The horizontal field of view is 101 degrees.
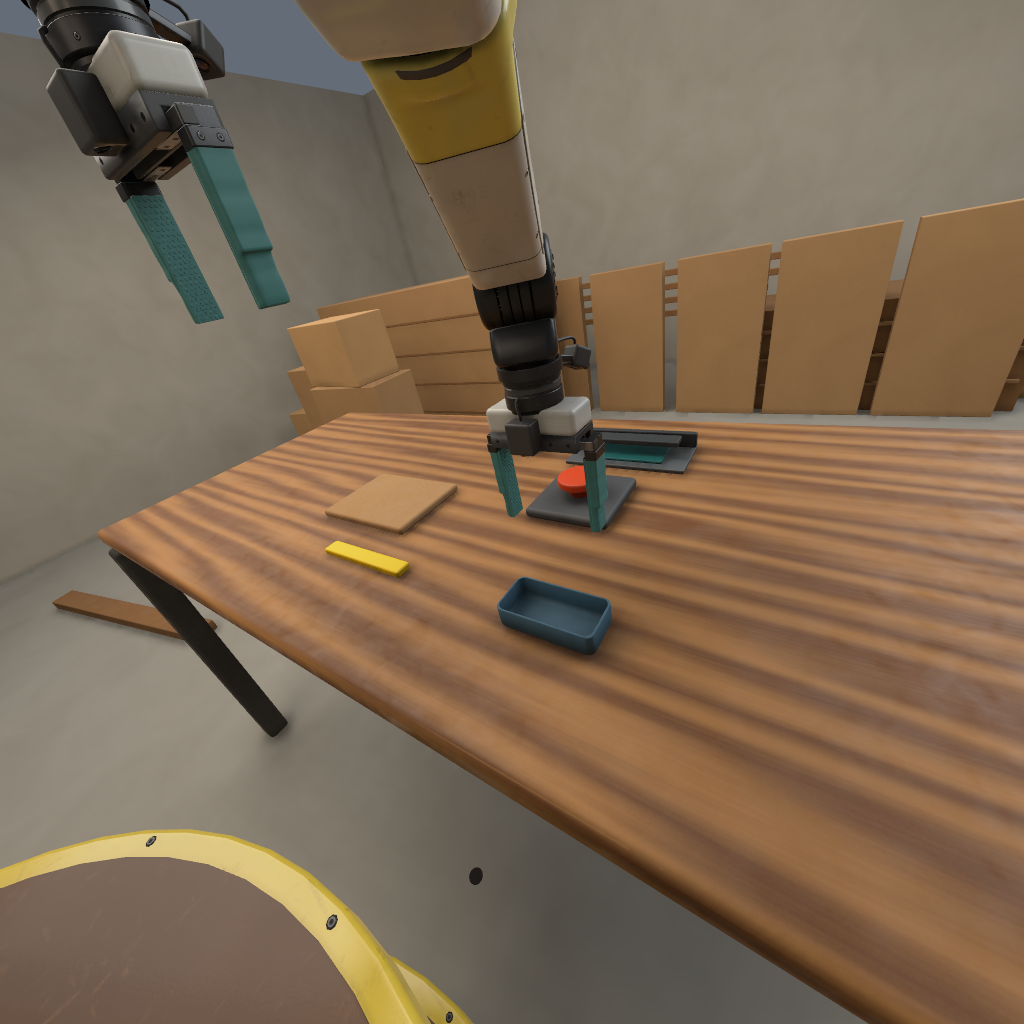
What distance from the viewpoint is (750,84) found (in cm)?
281.4

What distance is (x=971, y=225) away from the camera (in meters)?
1.843

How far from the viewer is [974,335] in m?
2.012

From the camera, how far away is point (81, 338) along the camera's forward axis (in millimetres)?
2854

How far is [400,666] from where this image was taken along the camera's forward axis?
46.8cm

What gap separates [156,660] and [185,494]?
1178mm

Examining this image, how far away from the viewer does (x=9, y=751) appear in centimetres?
151.7

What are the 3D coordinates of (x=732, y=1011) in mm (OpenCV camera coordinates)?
(380, 862, 719)

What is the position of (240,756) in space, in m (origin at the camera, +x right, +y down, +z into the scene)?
(-0.859, 0.774, 1.319)

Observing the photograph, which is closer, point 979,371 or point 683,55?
point 979,371

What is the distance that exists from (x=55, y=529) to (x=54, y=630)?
3.963ft

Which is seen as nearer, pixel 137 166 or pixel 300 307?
pixel 137 166

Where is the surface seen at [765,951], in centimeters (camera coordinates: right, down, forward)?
(15.2, 26.4, 25.0)

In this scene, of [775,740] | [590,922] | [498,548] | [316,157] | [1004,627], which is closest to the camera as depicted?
[775,740]

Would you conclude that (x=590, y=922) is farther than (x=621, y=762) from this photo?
Yes

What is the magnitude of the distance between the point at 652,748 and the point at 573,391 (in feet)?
10.533

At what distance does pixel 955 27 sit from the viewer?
2.306 m

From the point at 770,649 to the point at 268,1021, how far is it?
42.6 cm

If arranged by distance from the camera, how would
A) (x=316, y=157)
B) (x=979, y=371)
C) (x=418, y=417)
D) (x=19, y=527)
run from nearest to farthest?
(x=418, y=417)
(x=979, y=371)
(x=19, y=527)
(x=316, y=157)

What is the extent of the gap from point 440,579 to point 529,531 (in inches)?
6.08

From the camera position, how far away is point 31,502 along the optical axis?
2.774m

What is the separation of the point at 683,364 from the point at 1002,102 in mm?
2141

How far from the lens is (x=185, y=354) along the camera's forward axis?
333.9 cm
